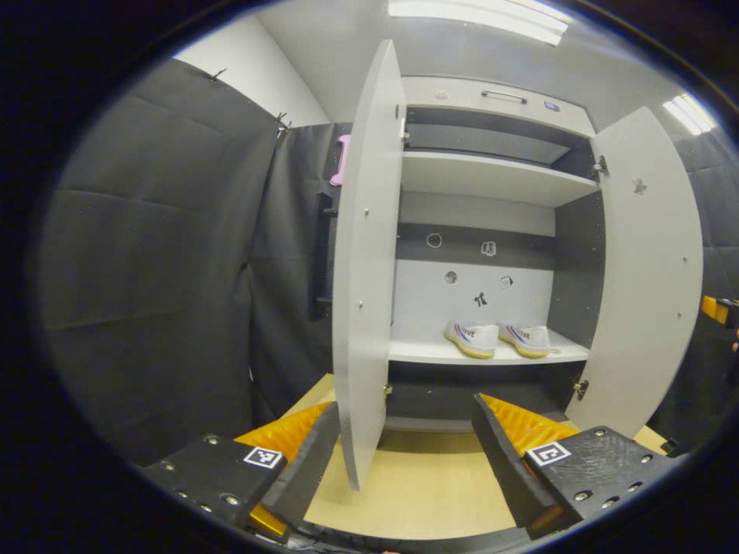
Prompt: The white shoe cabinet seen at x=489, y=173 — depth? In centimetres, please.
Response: 51.8 centimetres

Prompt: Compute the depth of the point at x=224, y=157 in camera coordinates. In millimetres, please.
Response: 839 millimetres

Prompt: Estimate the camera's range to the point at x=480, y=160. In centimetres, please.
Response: 46.5 centimetres

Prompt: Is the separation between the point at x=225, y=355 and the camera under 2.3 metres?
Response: yes

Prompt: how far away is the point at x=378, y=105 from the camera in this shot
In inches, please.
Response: 9.4 inches

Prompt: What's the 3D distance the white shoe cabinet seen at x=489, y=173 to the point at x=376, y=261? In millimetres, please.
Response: 448 millimetres

